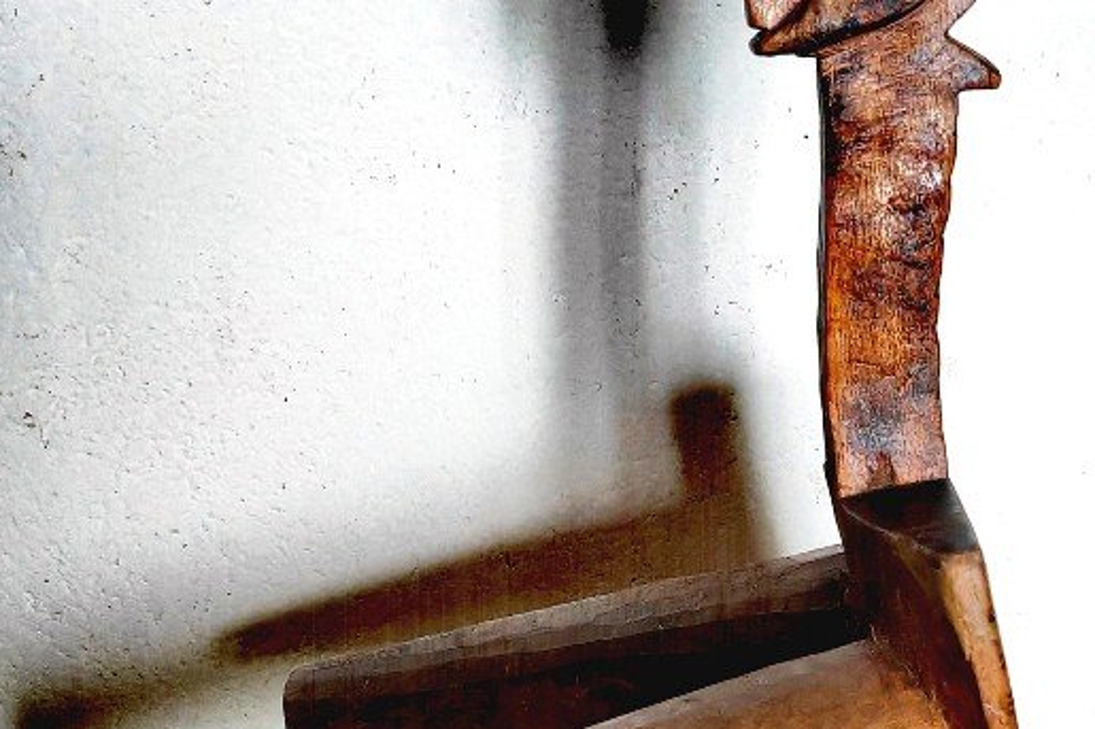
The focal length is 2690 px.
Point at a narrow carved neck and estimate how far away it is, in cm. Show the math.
Location: (887, 256)
Edges: (872, 485), (887, 37)
Span in the image = √((887 − 872)² + (485 − 37)²) = 448 px
Actual span ≈ 10.0 cm
Distance = focal length × actual span / span in the image = 2690 × 10.0 / 448 = 60.0 cm
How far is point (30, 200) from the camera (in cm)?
74.4
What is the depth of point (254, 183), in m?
0.751
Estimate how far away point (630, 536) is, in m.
0.807
